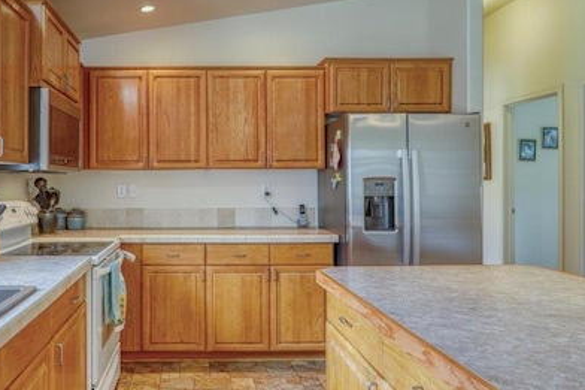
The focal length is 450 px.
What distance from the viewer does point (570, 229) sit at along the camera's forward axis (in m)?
4.00

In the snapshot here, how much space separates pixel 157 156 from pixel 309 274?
146 cm

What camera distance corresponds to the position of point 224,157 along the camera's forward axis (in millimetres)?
3531

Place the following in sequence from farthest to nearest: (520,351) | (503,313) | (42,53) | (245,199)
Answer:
1. (245,199)
2. (42,53)
3. (503,313)
4. (520,351)

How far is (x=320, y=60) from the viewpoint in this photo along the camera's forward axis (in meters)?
3.91

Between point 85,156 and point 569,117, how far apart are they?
12.6 ft

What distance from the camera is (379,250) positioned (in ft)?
10.8

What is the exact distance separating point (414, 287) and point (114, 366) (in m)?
1.99

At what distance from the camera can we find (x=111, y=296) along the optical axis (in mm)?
2514

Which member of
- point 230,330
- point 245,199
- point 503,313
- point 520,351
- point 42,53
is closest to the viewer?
point 520,351

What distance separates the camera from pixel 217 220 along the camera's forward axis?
3828mm

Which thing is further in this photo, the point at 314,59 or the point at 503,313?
the point at 314,59

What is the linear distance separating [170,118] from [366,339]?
2470 mm

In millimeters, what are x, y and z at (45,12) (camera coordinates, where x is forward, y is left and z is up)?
(2204, 1320, 975)

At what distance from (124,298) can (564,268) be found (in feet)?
11.4

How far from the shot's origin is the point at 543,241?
5007 millimetres

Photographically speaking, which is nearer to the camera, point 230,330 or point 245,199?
point 230,330

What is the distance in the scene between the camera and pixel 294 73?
3601mm

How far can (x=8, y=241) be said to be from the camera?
245 centimetres

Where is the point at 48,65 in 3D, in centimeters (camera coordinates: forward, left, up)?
(225, 132, 70)

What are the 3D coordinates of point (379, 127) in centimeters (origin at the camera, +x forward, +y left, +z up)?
(326, -58, 47)

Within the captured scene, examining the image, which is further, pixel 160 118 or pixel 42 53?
pixel 160 118

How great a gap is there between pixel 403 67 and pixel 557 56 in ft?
4.67
